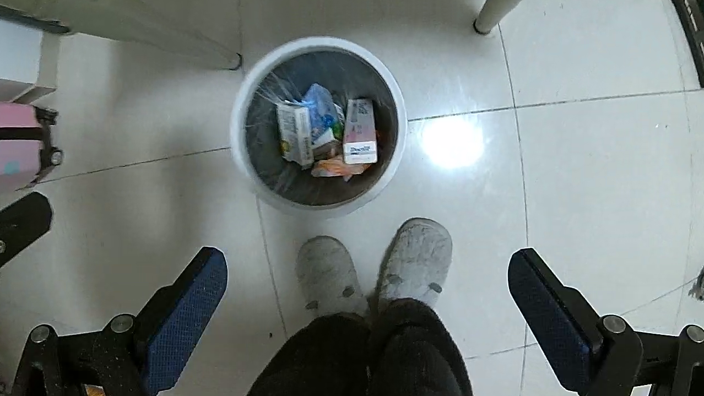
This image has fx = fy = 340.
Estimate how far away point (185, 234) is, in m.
0.733
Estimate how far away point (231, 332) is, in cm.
73.2
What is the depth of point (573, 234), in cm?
66.3
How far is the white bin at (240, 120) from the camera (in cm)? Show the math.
Physical size ~ 23.6 cm
Opposite edges: (314, 212), (324, 36)
Size in pixels = sqrt((324 - 314)**2 + (212 - 36)**2) = 176 px
Depth = focal length * physical size / size in pixels = 340 * 23.6 / 176 = 45.6 cm
